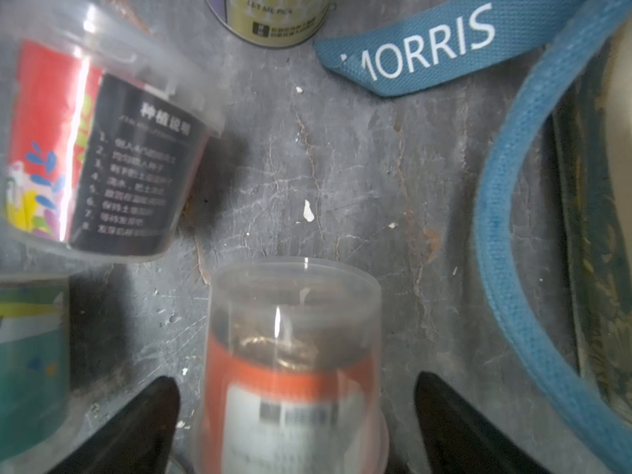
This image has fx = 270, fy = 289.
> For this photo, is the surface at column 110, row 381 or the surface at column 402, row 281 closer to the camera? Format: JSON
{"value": "surface at column 110, row 381"}
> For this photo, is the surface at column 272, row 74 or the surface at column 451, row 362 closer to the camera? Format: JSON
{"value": "surface at column 272, row 74"}
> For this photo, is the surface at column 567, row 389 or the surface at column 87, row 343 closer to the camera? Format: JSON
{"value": "surface at column 567, row 389"}
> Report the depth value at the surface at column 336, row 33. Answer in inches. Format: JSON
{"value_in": 6.1}
